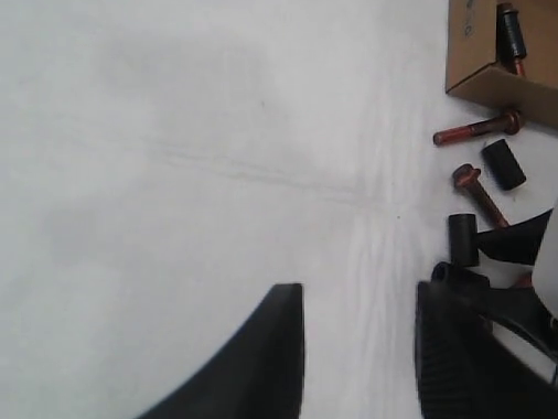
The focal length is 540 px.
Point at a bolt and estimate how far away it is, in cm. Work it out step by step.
Pixel: (467, 175)
Endpoints: (460, 166), (491, 222)
Size in the image = sqrt((491 - 460)^2 + (222 - 166)^2) = 64 px
Actual size: about 4.5 cm
Depth = focal length * actual size / size in the image = 540 * 4.5 / 64 = 38.0 cm
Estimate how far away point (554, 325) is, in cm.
25.1
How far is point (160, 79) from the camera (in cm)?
30.8
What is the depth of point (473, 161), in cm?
39.0
